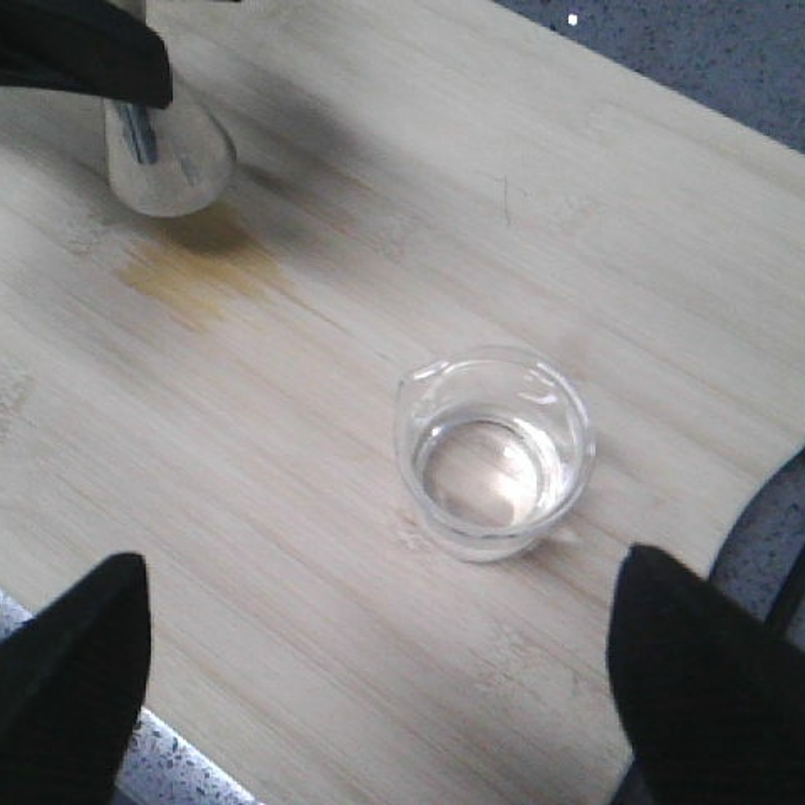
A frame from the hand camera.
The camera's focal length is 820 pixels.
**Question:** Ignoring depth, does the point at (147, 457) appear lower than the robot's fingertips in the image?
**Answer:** No.

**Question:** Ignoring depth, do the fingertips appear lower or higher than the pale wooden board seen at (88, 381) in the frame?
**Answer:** The fingertips are lower in the frame.

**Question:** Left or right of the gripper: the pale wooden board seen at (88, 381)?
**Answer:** Left, no doubt.

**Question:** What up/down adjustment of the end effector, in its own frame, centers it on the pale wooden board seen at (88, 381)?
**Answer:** Move 0.9 in down.

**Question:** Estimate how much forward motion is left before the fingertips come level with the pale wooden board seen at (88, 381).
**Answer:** Still 6.2 in.

